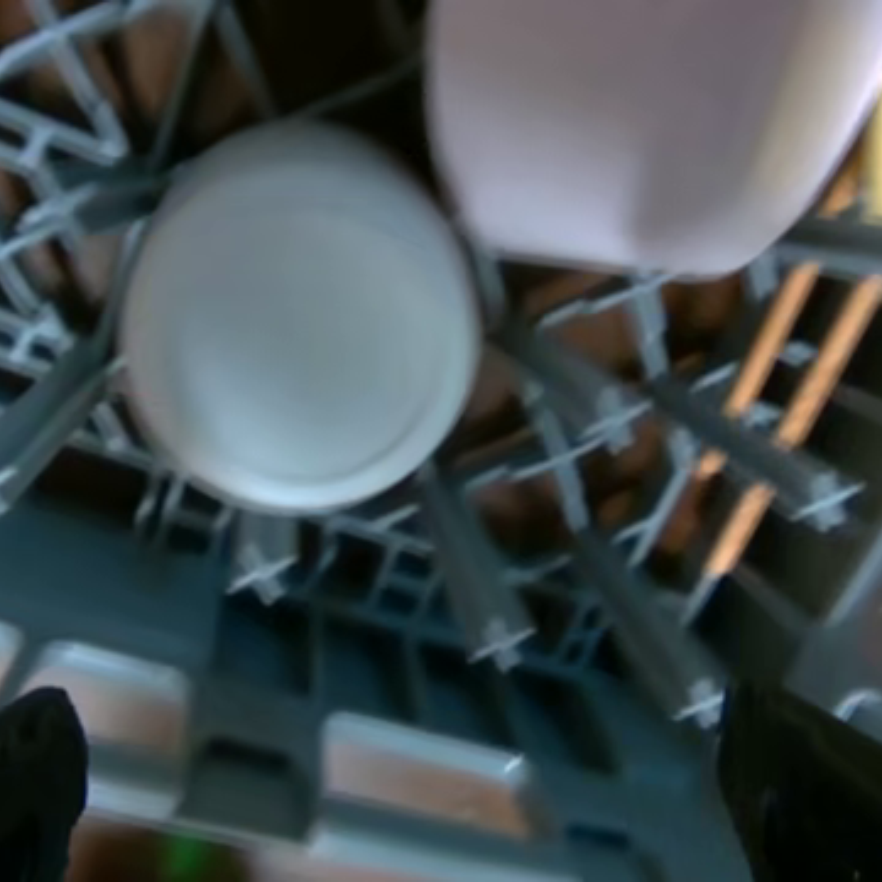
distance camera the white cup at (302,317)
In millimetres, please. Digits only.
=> 123
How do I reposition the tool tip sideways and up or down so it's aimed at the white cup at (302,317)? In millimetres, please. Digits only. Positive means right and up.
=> -13, 35
